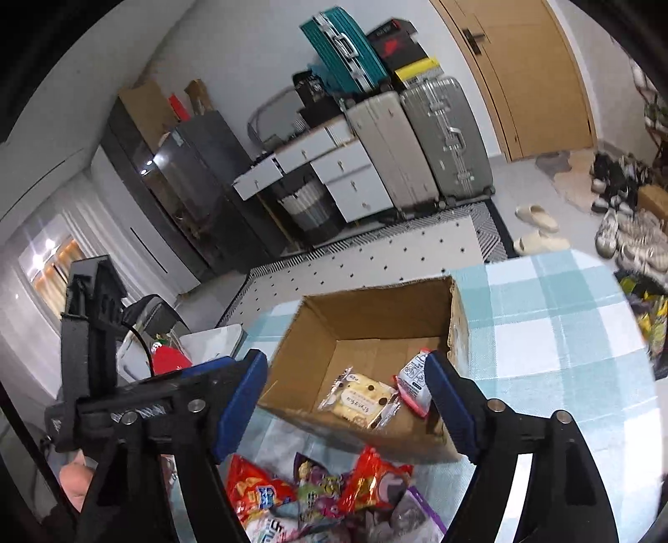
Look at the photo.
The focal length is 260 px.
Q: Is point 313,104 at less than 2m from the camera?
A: yes
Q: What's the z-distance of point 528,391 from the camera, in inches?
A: Point 528,391 sits about 8.3in away.
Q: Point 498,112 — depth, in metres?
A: About 1.373m from the camera.
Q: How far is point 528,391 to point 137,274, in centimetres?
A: Roughly 412.0cm in a straight line.
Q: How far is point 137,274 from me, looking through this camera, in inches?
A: 109.4in or so.
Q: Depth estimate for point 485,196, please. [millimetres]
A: Somewhere near 1453mm.
